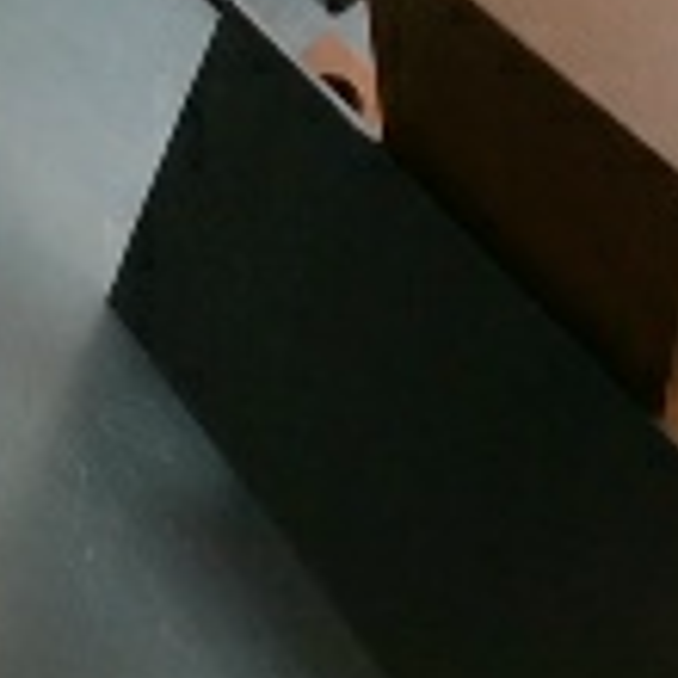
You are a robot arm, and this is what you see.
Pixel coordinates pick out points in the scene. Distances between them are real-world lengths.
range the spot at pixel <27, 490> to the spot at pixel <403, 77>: 68 mm.
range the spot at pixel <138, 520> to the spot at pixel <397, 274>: 47 mm.
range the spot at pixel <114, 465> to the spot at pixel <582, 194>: 76 mm.
